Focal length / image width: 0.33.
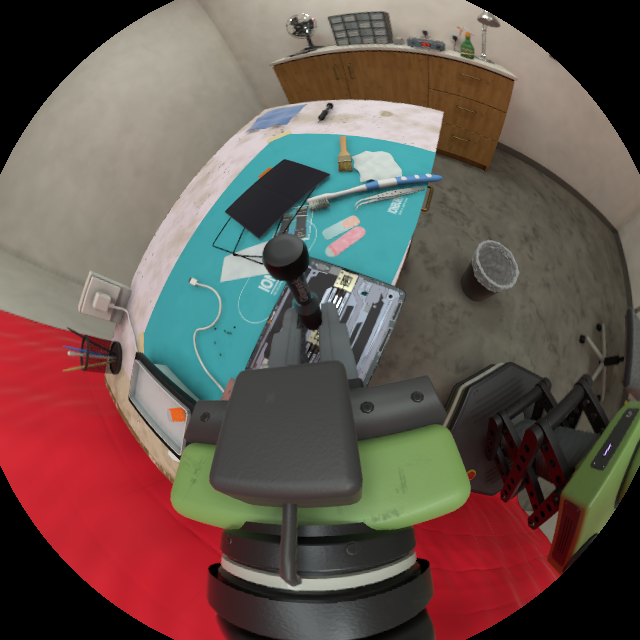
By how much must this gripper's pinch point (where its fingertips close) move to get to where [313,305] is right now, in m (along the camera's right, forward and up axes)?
(0.001, -0.036, 0.009)

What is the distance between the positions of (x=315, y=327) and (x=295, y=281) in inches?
2.53

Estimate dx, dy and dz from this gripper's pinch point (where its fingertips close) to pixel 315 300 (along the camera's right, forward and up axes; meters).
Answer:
(0.003, -0.035, 0.012)

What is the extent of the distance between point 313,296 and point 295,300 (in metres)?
0.011

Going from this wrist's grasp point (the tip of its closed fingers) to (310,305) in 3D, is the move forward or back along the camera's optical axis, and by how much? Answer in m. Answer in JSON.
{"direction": "back", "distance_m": 0.037}

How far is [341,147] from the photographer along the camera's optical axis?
0.282 m

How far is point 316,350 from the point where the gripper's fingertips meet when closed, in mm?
65

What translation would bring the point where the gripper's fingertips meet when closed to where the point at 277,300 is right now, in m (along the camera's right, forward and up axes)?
(-0.044, 0.082, 0.023)

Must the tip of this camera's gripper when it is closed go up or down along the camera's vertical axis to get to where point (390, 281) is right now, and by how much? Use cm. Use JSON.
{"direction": "up", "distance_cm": 4.2}

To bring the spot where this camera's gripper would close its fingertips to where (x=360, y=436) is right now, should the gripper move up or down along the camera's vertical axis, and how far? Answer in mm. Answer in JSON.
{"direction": "down", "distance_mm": 34}

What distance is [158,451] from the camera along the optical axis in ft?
0.829

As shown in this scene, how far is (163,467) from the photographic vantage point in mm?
243

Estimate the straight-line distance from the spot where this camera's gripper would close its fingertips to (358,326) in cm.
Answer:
6.8

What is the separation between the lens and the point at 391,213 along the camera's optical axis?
0.774 feet

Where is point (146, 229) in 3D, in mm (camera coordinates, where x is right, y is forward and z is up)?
(-1556, 1326, 812)

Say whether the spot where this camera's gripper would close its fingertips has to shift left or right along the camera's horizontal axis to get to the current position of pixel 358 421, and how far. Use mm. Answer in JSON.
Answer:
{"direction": "right", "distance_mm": 17}

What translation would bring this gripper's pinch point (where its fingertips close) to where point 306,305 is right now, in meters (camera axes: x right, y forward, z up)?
(-0.002, -0.039, 0.009)

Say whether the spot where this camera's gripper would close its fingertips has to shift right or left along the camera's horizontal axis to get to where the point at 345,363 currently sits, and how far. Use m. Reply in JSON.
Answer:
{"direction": "right", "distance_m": 0.017}

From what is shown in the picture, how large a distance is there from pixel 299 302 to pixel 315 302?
0.038 feet

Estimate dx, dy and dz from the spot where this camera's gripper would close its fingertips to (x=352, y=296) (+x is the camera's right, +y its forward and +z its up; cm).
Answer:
(3.9, 6.1, 2.5)
